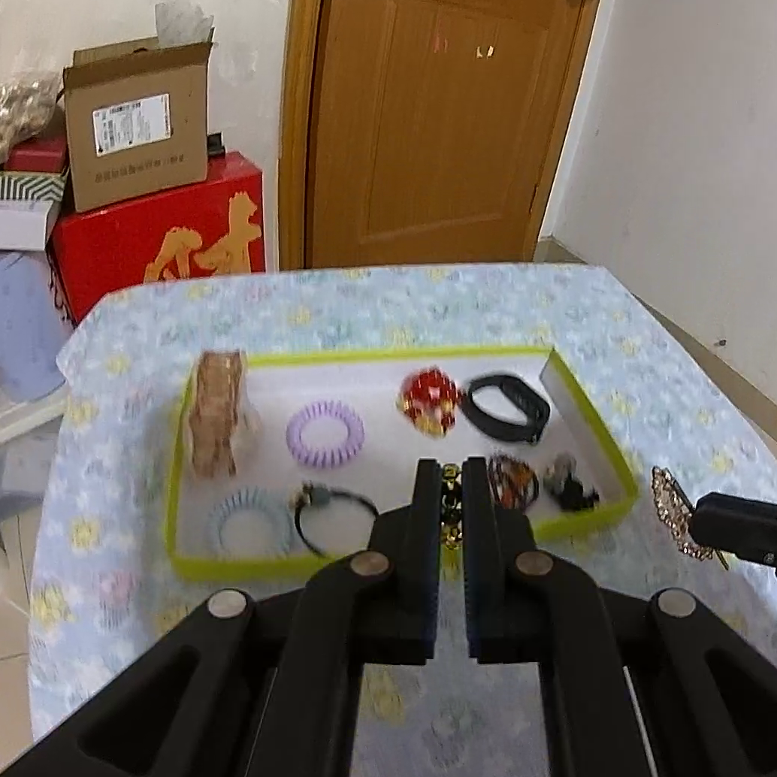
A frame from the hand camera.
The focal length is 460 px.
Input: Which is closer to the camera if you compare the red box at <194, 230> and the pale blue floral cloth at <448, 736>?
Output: the pale blue floral cloth
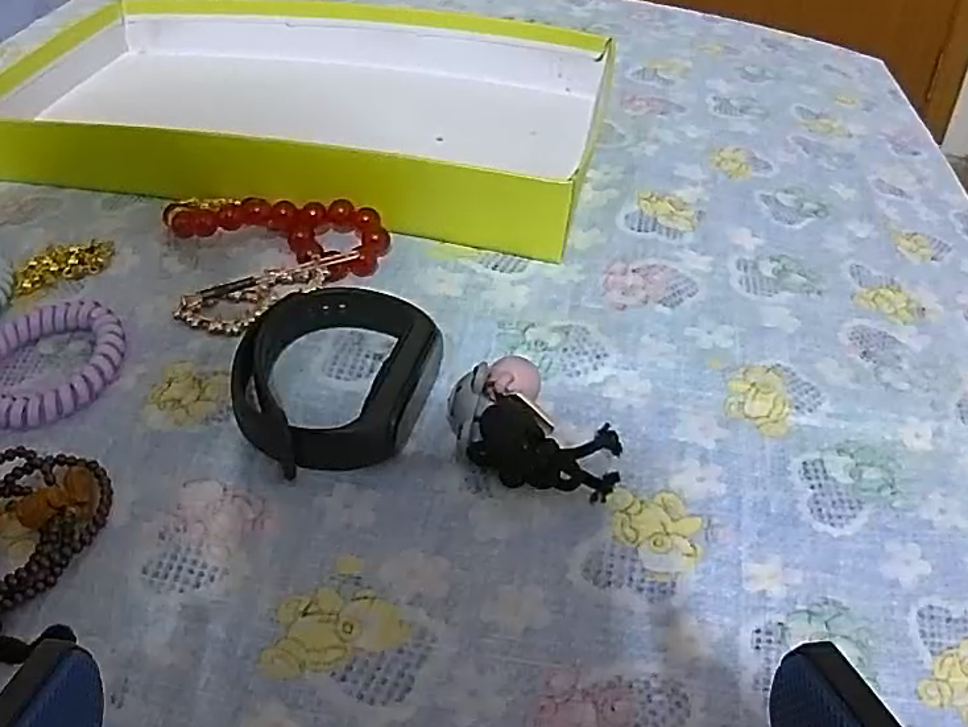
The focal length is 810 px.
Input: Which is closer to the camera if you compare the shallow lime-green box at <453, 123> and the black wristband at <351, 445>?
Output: the black wristband
